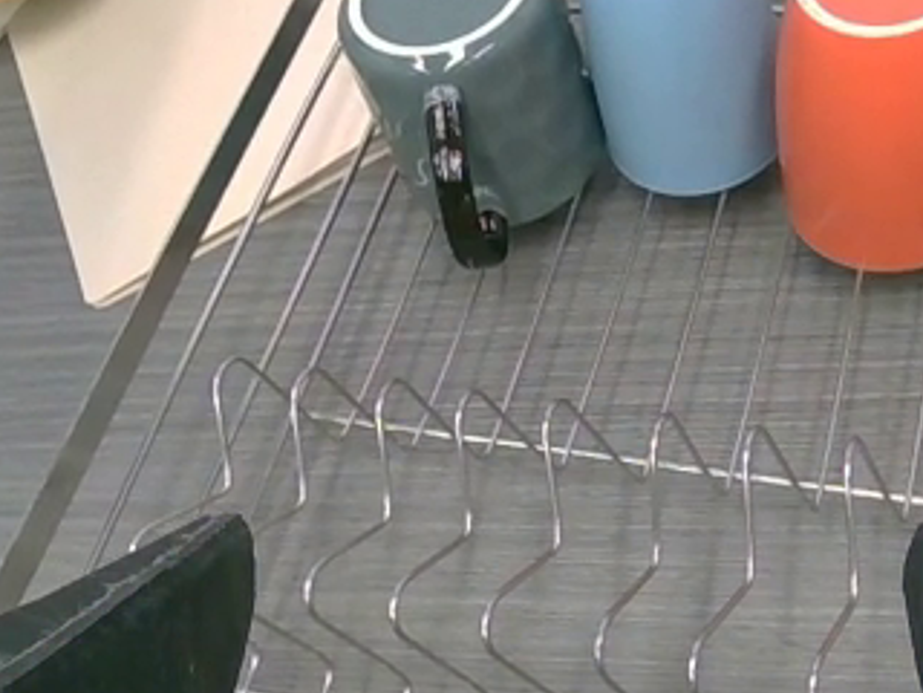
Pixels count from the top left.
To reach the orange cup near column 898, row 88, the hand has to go right.
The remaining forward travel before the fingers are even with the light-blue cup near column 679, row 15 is 27.5 cm.
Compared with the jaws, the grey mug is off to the left.
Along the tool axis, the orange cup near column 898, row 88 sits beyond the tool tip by 22.2 cm.
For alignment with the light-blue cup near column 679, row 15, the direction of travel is right.
